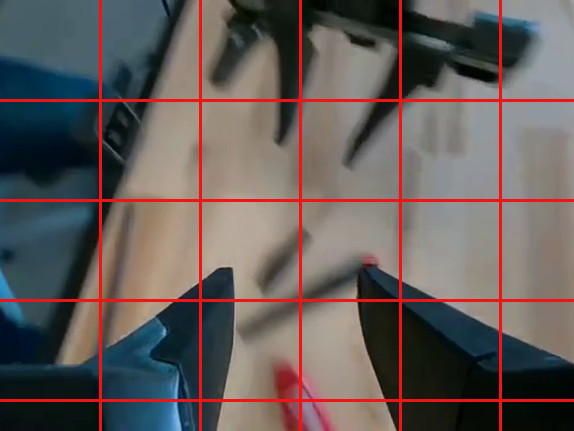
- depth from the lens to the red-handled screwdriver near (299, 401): 246 mm.
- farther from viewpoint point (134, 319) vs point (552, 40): Point (552, 40).
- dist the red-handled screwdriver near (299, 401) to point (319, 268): 91 mm.
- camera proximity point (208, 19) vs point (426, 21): Point (426, 21).
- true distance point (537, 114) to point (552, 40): 79 mm.
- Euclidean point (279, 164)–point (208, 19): 186 mm.
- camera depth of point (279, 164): 324 mm.
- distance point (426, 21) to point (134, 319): 277 mm.
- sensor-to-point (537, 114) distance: 321 mm.
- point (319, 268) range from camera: 290 mm.
